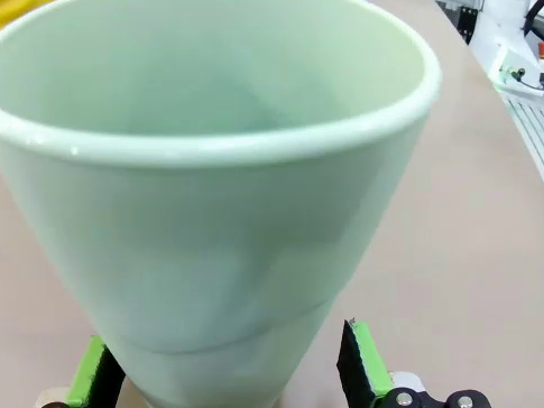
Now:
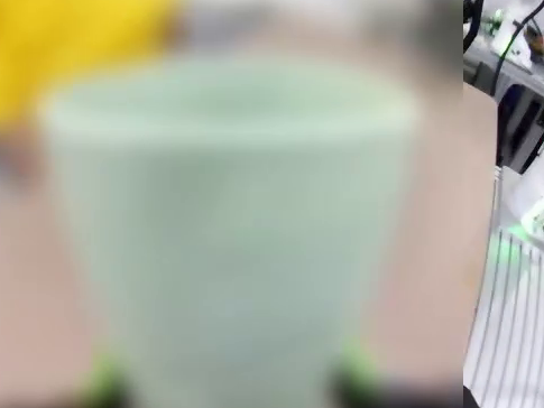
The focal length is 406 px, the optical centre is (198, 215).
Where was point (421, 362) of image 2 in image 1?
[492, 144]
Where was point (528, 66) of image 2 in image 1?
out of view
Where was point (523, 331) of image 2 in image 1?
[541, 160]
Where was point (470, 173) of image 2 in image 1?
[430, 19]
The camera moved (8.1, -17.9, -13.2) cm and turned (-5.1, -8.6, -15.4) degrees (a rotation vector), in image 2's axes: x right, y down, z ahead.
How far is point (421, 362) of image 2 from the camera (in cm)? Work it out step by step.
Same point in image 1: (492, 144)
Lens distortion: too large to triangulate
Estimated depth ≈ 39.6 cm
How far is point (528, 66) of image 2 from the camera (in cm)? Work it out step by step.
Same point in image 1: out of view, so can't triangulate
Estimated depth ≈ 129.3 cm
